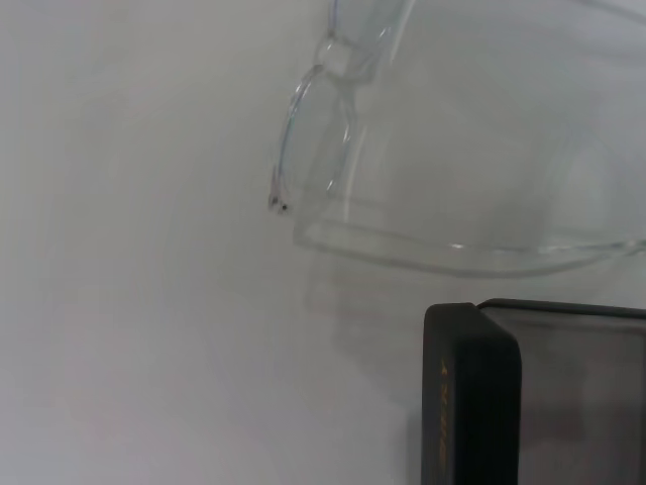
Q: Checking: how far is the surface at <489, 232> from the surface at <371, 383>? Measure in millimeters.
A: 86 millimetres
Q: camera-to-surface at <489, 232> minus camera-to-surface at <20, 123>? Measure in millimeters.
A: -140 millimetres
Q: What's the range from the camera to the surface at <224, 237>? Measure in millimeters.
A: 326 millimetres
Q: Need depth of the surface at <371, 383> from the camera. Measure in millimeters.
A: 282 millimetres
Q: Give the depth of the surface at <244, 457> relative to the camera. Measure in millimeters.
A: 308 millimetres
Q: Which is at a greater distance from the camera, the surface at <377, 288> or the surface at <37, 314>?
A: the surface at <37, 314>
